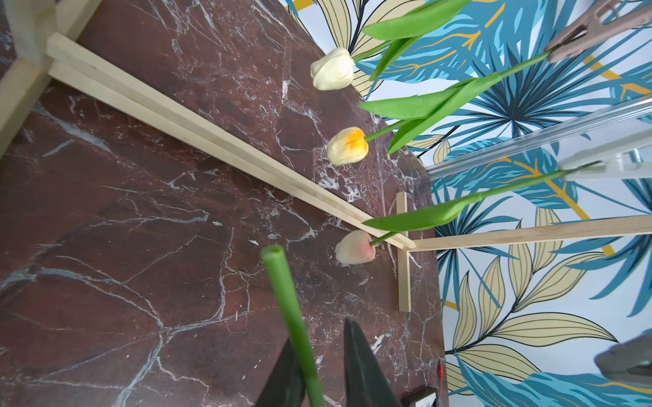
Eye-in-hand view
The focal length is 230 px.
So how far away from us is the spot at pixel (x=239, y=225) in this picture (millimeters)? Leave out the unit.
280
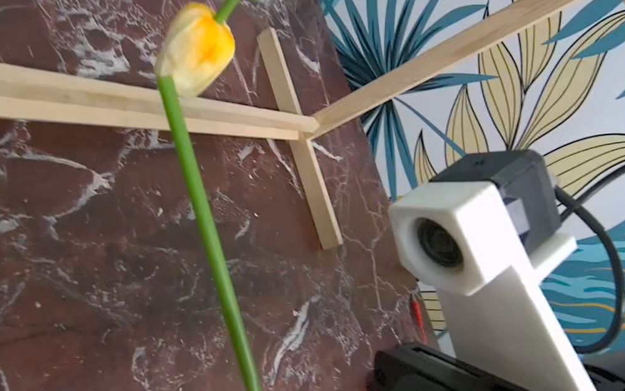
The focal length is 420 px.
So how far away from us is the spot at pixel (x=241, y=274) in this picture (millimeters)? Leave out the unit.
380
